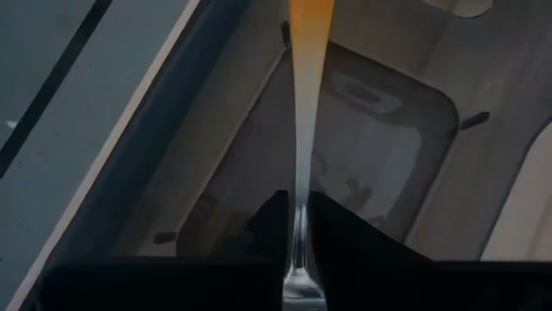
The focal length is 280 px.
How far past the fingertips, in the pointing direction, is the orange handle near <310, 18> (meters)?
0.061 m
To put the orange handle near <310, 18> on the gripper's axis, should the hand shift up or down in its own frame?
up
